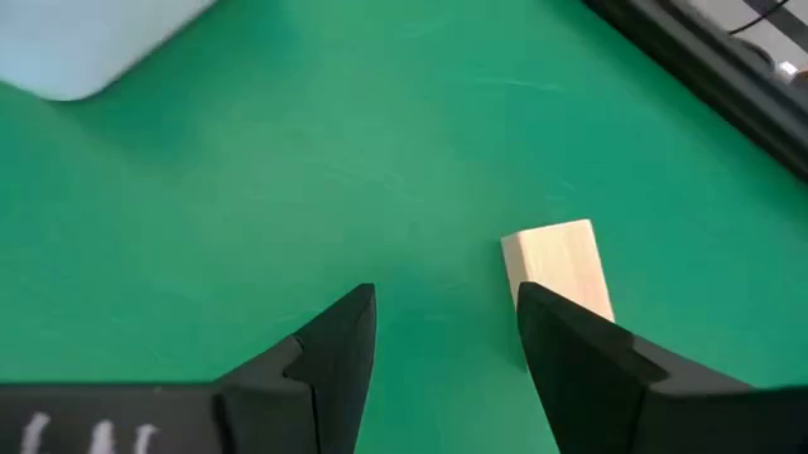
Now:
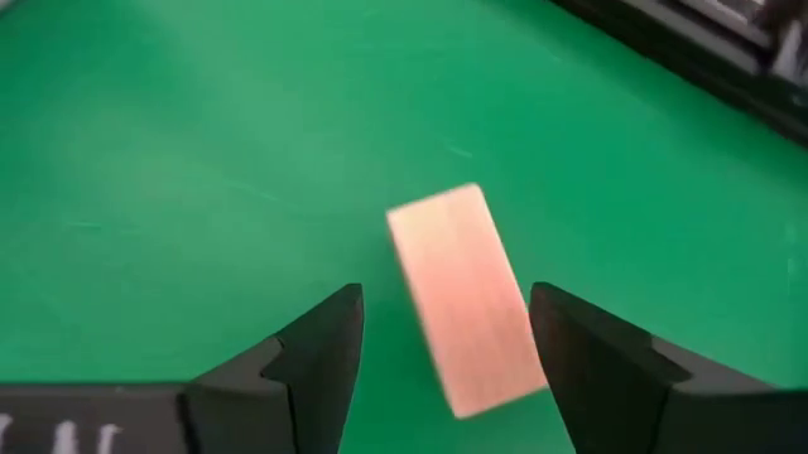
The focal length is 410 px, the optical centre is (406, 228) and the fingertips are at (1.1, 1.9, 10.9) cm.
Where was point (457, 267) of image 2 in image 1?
[565, 280]
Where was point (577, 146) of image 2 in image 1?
[667, 195]
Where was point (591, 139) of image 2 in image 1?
[679, 189]
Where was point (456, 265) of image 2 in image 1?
[564, 278]
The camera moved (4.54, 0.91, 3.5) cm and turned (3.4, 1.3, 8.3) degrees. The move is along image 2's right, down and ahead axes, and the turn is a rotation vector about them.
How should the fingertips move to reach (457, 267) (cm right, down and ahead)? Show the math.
Match in image 1: (565, 280)
Lens distortion: small
Without the rotation = (565, 280) rotated by (-3.4, -1.3, -8.3) degrees = (563, 281)
Parallax in x = 563 − 457 = 106 px
Pixels from centre = 563 − 406 = 157 px
Depth = (focal length × move right − pixels from centre × move ahead) ÷ parallax = (410 × 4.54 − 157 × 3.5) ÷ 106 = (1861.4 − 549.5) ÷ 106 = 1311.9 ÷ 106 = 12.4 cm
Right of the camera = (x − centre x) × depth ÷ focal length = (457 − 406) × 12.4 ÷ 410 = 1.5 cm
Down from the camera = (y − centre y) × depth ÷ focal length = (267 − 228) × 12.4 ÷ 410 = 1.2 cm
Offset = (right, down, depth) − fingertips = (1.5, 1.2, 12.4) − (1.1, 1.9, 10.9) = (0.4, -0.7, 1.5) cm
Would closing now pinch that exact spot? no
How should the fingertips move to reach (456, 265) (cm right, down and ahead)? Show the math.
Match in image 1: (564, 278)
Lens distortion: small
Without the rotation = (564, 278) rotated by (-3.4, -1.3, -8.3) degrees = (562, 280)
Parallax in x = 562 − 456 = 106 px
Pixels from centre = 562 − 406 = 156 px
Depth = (focal length × move right − pixels from centre × move ahead) ÷ parallax = (410 × 4.54 − 156 × 3.5) ÷ 106 = (1861.4 − 546) ÷ 106 = 1315.4 ÷ 106 = 12.4 cm
Right of the camera = (x − centre x) × depth ÷ focal length = (456 − 406) × 12.4 ÷ 410 = 1.5 cm
Down from the camera = (y − centre y) × depth ÷ focal length = (265 − 228) × 12.4 ÷ 410 = 1.1 cm
Offset = (right, down, depth) − fingertips = (1.5, 1.1, 12.4) − (1.1, 1.9, 10.9) = (0.4, -0.8, 1.5) cm
Would closing now pinch that exact spot? no
